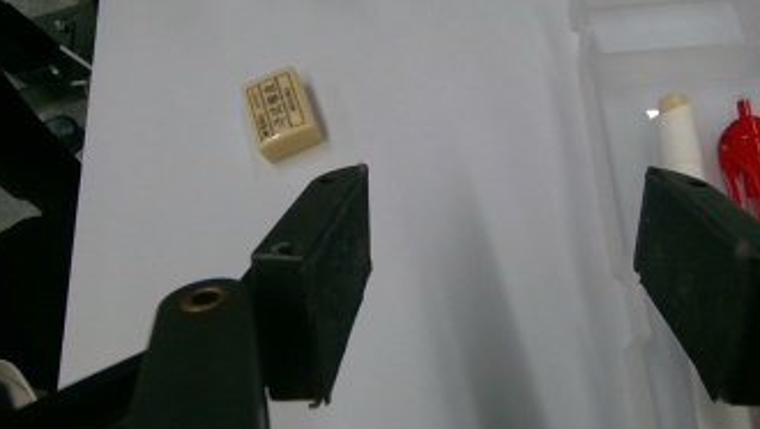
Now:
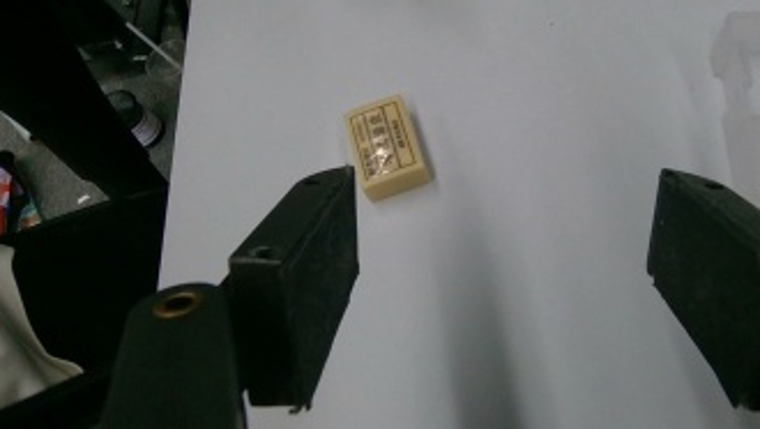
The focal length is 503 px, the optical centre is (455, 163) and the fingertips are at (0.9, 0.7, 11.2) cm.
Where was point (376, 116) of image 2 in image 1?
[270, 86]
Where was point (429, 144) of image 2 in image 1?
[322, 108]
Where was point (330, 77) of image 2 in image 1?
[232, 58]
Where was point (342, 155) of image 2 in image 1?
[243, 126]
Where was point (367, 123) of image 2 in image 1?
[262, 92]
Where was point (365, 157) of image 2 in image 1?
[259, 122]
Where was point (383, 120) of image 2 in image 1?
[277, 89]
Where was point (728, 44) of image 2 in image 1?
out of view
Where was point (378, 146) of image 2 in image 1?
[272, 111]
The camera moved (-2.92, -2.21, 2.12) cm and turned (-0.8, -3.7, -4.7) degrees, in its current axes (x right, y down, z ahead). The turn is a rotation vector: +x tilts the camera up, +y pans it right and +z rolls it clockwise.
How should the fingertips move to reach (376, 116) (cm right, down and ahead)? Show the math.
Same point in image 1: (270, 86)
Lens distortion: small
With the camera's turn undone = (270, 86) rotated by (0.8, 3.7, 4.7) degrees = (313, 67)
Disparity in x = 313 - 376 = -63 px
Pixels from centre = 313 - 455 = -142 px
Depth = (focal length * move right - pixels from centre * move ahead) / disparity = (503 * (-2.92) - (-142) * 2.12) / (-63) = (-1468.76 - (-301.04)) / (-63) = -1167.72 / (-63) = 18.5 cm
Right of the camera = (x - centre x) * depth / focal length = (376 - 455) * 18.5 / 503 = -2.9 cm
Down from the camera = (y - centre y) * depth / focal length = (116 - 163) * 18.5 / 503 = -1.7 cm
From the fingertips = (right, down, depth) - fingertips = (-2.9, -1.7, 18.5) - (0.9, 0.7, 11.2) = (-3.8, -2.4, 7.3) cm
If I closed now, would that point be between the fingertips? no
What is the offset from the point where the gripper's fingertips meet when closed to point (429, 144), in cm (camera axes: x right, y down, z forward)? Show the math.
Same point in image 1: (322, 108)
Lens distortion: small
With the camera's turn undone = (322, 108) rotated by (0.8, 3.7, 4.7) degrees = (361, 92)
Disparity in x = 361 - 429 = -68 px
Pixels from centre = 361 - 455 = -94 px
Depth = (focal length * move right - pixels from centre * move ahead) / disparity = (503 * (-2.92) - (-94) * 2.12) / (-68) = (-1468.76 - (-199.28)) / (-68) = -1269.48 / (-68) = 18.7 cm
Right of the camera = (x - centre x) * depth / focal length = (429 - 455) * 18.7 / 503 = -1.0 cm
Down from the camera = (y - centre y) * depth / focal length = (144 - 163) * 18.7 / 503 = -0.7 cm
From the fingertips = (right, down, depth) - fingertips = (-1.0, -0.7, 18.7) - (0.9, 0.7, 11.2) = (-1.9, -1.4, 7.5) cm
If I closed now, would that point be between the fingertips? no
